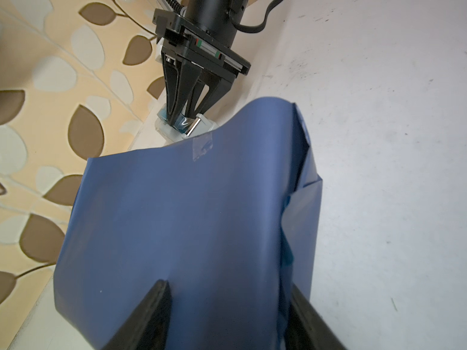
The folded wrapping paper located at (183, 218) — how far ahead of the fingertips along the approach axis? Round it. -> Approx. 3 cm.
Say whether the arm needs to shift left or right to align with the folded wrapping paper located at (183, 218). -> Left, I think.
